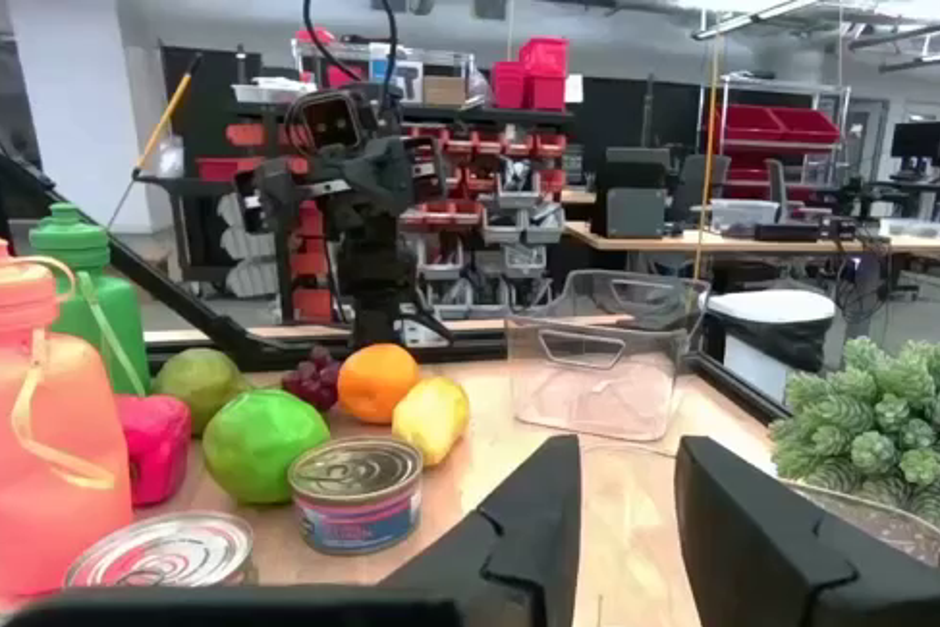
Is the list [the yellow fruit @ (435,408), the green apple @ (267,425)] already sorted by image x from largest to smallest, with x growing rightward?
(1) yes
(2) no
(1)
Does the green apple @ (267,425) lie within pixel columns width / 2 to width?
(1) yes
(2) no
(2)
